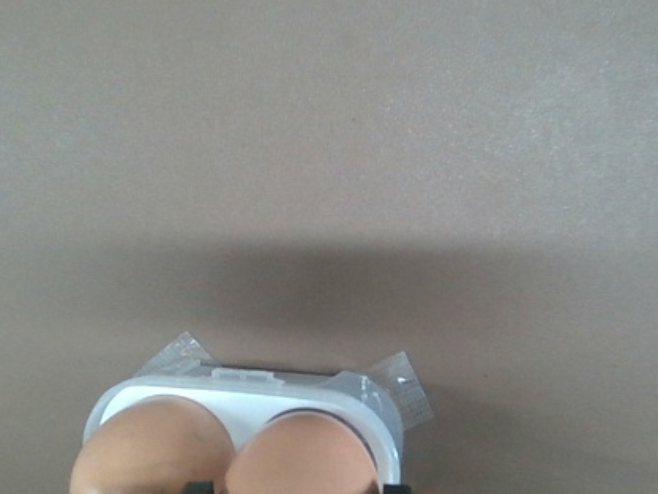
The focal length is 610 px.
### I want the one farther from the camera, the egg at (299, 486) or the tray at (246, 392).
the tray

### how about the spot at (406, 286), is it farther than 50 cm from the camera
no

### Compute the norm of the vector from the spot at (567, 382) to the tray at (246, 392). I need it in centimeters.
approximately 10.5 cm

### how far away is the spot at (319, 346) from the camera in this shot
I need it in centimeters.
approximately 21.3 cm

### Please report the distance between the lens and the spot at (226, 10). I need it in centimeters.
approximately 21.3 cm

